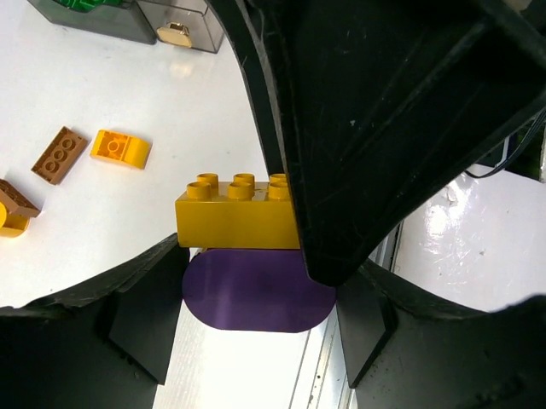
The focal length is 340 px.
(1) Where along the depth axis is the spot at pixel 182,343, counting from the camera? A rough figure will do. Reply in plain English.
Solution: That's 339 mm.
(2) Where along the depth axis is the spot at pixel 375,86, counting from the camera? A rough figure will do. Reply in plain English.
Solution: That's 74 mm.
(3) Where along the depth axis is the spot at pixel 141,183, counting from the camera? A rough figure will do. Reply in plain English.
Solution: That's 379 mm.
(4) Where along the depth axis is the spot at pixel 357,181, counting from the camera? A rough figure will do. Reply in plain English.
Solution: That's 87 mm.
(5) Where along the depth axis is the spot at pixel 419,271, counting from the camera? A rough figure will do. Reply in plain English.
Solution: That's 332 mm.
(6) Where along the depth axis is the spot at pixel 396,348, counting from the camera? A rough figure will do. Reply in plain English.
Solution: That's 71 mm.
